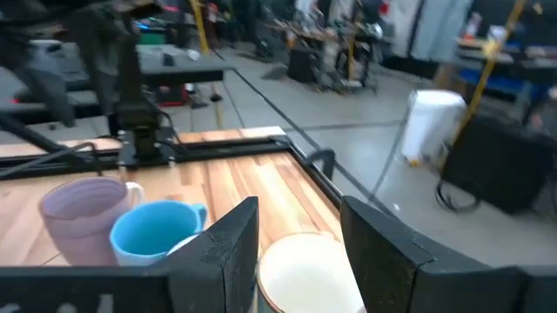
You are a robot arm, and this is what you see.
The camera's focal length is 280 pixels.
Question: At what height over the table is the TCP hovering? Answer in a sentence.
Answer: To bring its tips level with the table, the hand must descend 31.0 cm.

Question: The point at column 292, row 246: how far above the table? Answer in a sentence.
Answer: The point at column 292, row 246 is 18.0 cm above the table.

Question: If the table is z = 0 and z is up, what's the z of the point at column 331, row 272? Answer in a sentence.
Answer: Relative to the table, the height of the point at column 331, row 272 is 18.0 cm.

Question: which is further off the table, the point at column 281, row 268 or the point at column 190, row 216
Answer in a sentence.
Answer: The one that's higher is the point at column 281, row 268.

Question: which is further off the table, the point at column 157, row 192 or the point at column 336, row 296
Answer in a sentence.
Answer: Of the point at column 157, row 192 and the point at column 336, row 296, the point at column 336, row 296 is higher.

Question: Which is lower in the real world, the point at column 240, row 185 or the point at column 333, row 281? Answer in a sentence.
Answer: The one that's lower is the point at column 240, row 185.

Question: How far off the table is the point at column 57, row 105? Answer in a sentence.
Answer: Measured up from the table, the point at column 57, row 105 is at 28.0 cm.

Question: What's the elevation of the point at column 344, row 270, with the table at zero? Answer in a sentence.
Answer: The point at column 344, row 270 is 18.1 cm above the table.

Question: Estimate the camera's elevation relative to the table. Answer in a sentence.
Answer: The lens's height over the table is 38.0 cm.

